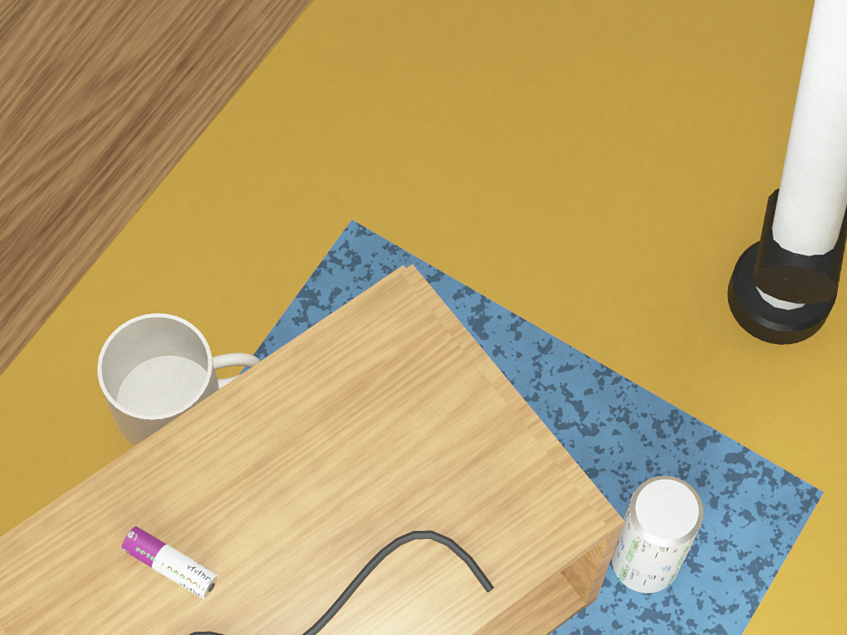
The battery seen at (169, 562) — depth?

1.22 m

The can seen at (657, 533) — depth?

1.32 m

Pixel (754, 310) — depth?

1.50 m

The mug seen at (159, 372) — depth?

1.51 m

